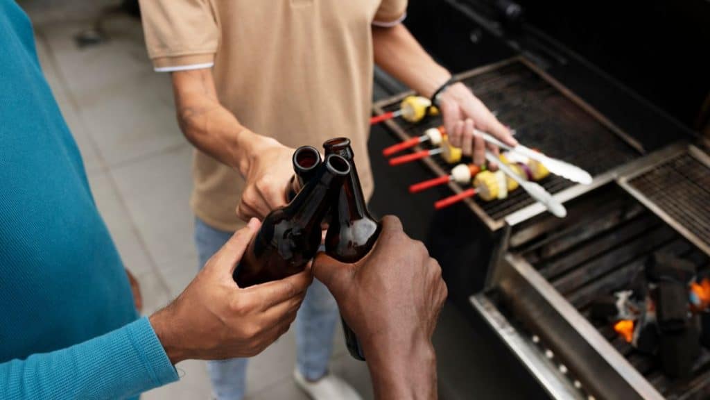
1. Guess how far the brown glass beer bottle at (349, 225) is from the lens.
32.4 inches
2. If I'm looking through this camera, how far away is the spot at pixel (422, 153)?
50.8 inches
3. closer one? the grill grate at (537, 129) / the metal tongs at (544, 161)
the metal tongs
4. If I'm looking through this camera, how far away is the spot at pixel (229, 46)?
40.3 inches
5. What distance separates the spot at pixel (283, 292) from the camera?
32.5 inches
